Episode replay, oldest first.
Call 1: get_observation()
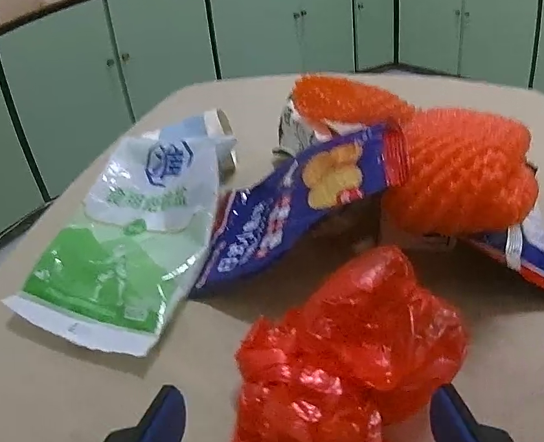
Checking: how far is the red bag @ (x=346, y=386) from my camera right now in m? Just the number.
0.11
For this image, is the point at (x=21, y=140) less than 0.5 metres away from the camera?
No.
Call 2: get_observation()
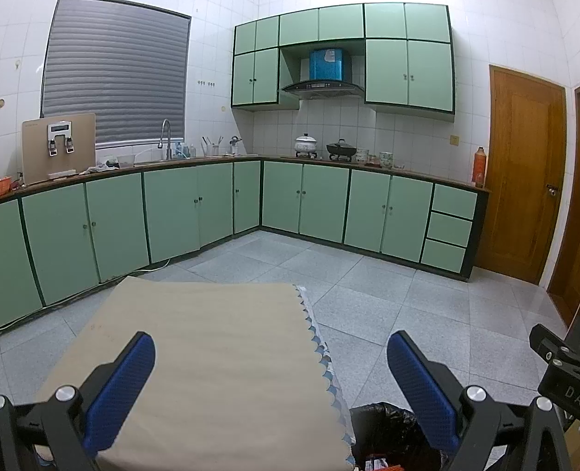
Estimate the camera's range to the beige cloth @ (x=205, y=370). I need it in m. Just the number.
0.47
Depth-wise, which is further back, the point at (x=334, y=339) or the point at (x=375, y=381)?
point at (x=334, y=339)
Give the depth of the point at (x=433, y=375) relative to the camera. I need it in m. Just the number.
0.09
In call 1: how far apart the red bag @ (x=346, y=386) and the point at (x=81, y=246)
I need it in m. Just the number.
0.19
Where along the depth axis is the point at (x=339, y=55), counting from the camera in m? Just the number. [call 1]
2.14
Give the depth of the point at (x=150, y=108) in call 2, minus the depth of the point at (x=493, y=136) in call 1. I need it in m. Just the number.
2.00
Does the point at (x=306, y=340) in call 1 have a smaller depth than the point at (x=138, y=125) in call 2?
Yes.
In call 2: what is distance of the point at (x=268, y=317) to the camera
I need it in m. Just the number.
0.67
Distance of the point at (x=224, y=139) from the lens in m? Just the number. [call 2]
3.05
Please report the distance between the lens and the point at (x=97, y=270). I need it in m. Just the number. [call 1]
0.22
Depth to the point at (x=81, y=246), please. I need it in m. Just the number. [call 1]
0.23
